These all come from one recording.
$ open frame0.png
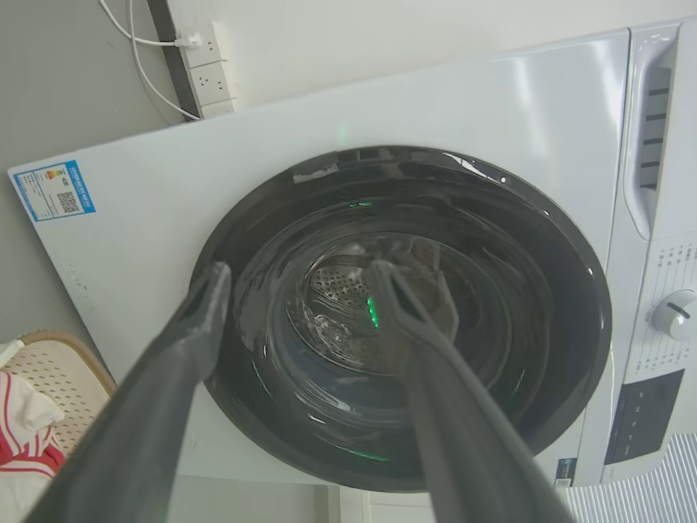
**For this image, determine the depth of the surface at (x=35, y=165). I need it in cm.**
43.0

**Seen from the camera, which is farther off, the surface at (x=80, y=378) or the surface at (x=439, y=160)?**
surface at (x=80, y=378)

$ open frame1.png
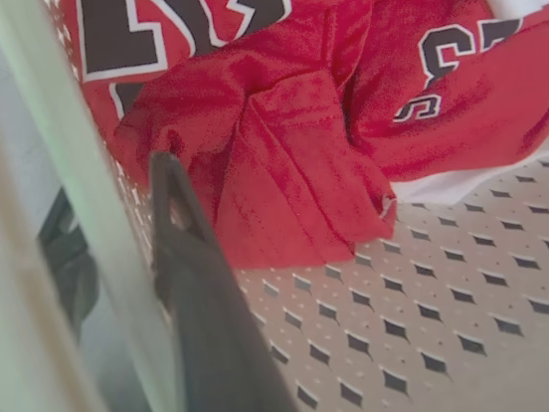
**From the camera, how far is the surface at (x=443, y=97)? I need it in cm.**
23.0

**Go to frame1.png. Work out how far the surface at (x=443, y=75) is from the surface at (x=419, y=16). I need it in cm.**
2.7

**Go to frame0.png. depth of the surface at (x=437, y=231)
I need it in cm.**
40.2

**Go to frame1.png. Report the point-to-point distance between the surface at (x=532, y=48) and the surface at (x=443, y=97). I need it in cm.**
3.8

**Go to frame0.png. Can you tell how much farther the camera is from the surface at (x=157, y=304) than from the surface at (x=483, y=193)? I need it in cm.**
13.3

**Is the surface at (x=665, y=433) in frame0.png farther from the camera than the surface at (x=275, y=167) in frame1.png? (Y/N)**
Y

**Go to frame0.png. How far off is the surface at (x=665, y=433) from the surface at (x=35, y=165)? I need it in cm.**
95.9

